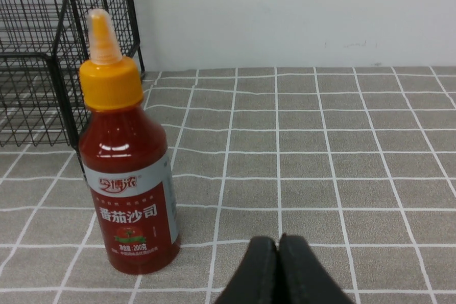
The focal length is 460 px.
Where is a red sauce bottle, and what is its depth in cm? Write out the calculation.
Pixel: (126, 161)
Edges: (79, 148), (165, 133)
Size in the image = sqrt((165 - 79)**2 + (148 - 133)**2) = 87 px
Actual size ~ 5.1 cm
Distance from the camera = focal length * actual size / size in the image = 460 * 5.1 / 87 = 27.0 cm
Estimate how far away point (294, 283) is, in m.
0.090
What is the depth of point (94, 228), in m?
0.360
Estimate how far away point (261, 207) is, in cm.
38.2
